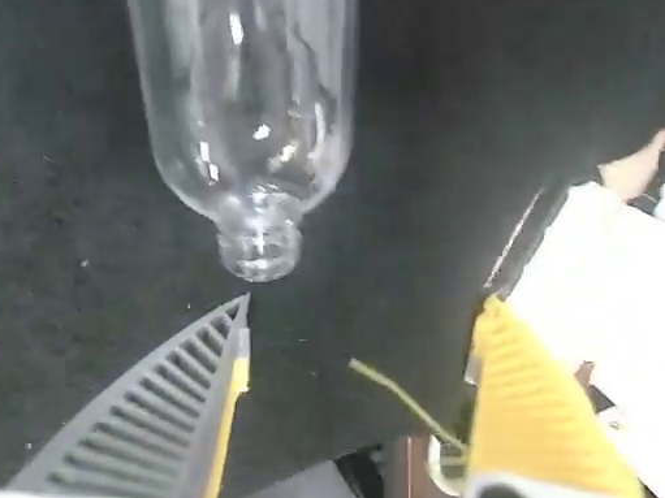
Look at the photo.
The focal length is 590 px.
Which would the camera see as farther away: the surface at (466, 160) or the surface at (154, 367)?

The surface at (466, 160).

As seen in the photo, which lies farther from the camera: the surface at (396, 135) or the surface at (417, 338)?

The surface at (417, 338) is farther.

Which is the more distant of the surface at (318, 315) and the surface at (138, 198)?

The surface at (318, 315) is more distant.

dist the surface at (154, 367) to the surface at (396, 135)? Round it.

I'd say 0.10 m.

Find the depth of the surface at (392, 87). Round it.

Estimated at 0.16 m.

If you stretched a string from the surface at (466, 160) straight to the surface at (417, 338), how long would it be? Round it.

roughly 0.07 m

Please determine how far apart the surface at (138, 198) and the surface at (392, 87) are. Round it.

About 0.07 m.

